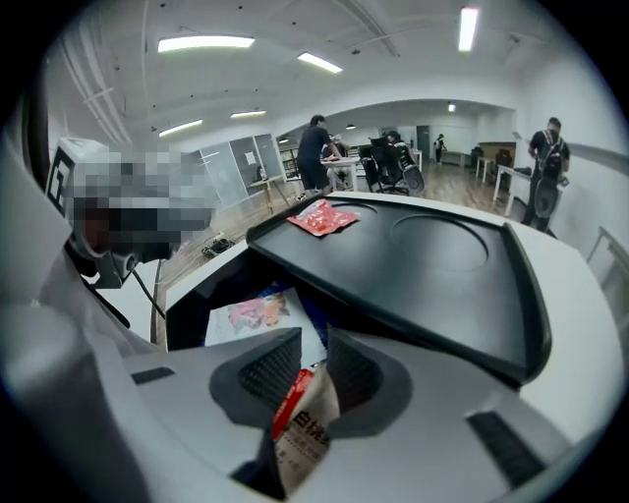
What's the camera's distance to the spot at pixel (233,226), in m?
About 2.91 m.
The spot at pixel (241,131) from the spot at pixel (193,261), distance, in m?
About 4.86 m.
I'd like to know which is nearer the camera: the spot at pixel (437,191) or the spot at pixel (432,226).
The spot at pixel (432,226).
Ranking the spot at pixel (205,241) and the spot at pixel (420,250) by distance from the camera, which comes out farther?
The spot at pixel (205,241).
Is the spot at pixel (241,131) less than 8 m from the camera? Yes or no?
Yes.
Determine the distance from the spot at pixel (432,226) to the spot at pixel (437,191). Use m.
About 3.59 m.
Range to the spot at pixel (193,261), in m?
About 2.01 m.
